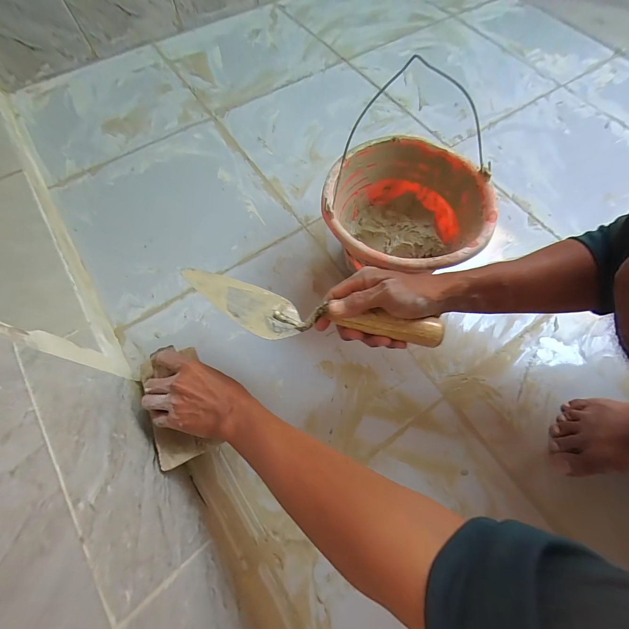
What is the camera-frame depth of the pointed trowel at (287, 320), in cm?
36.3
